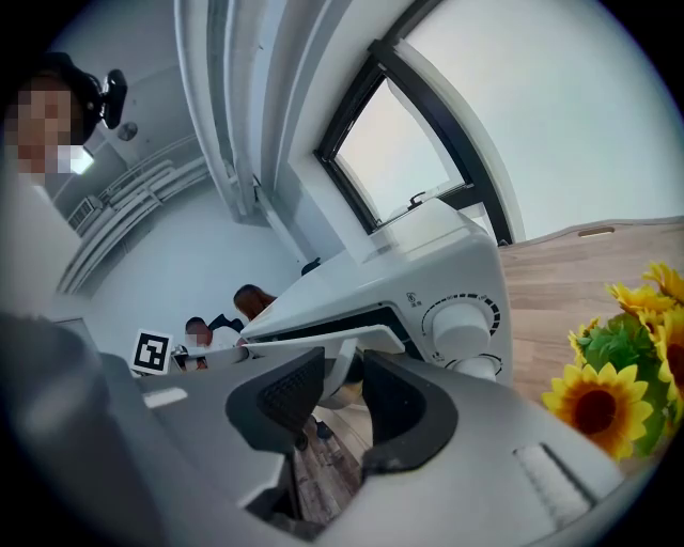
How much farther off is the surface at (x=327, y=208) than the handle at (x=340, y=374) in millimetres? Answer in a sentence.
The surface at (x=327, y=208) is farther by 1105 mm.
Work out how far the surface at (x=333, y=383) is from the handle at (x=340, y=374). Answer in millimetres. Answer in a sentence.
It's about 9 mm.
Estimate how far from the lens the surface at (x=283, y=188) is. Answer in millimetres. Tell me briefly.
About 1467 mm from the camera.
